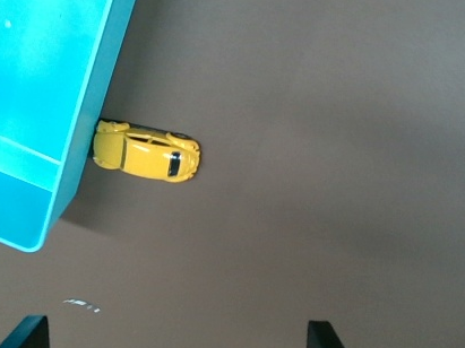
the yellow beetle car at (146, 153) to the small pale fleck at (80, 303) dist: 223 millimetres
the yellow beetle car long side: 107 millimetres
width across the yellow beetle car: 48 millimetres
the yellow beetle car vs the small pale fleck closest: the yellow beetle car
